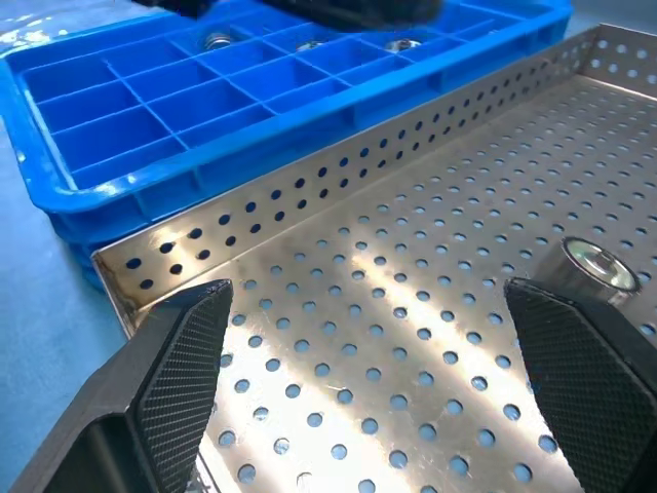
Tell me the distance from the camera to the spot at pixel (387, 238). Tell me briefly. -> It's about 237 mm away.
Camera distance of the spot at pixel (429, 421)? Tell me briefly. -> Its depth is about 163 mm.
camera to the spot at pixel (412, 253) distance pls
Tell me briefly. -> Roughly 229 mm.
